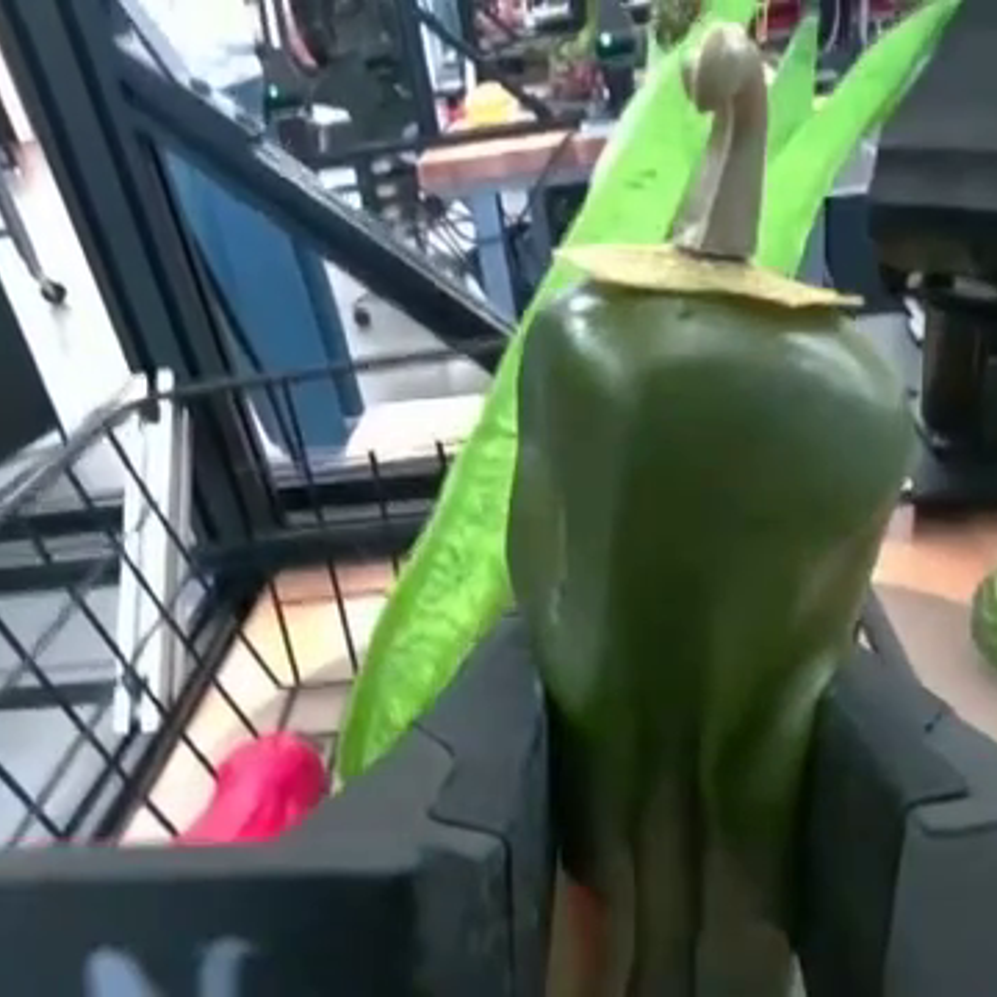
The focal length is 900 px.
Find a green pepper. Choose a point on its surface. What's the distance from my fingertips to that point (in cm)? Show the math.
Where the fingertips would meet: pixel (658, 651), depth ≈ 10.9 cm
Green pepper: pixel (713, 397), depth ≈ 6.9 cm
Ahead = object depth − fingertip depth = 6.9 − 10.9 = -4.0 cm
Right of the fingertips ≈ 0.0 cm
Down from the fingertips ≈ -2.6 cm
Distance = √(ahead² + right² + down²) = √((-4.0)² + 0.0² + (-2.6)²) = 4.8 cm
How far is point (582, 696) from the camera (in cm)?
7.8
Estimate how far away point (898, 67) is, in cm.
26.8
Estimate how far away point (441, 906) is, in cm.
3.6
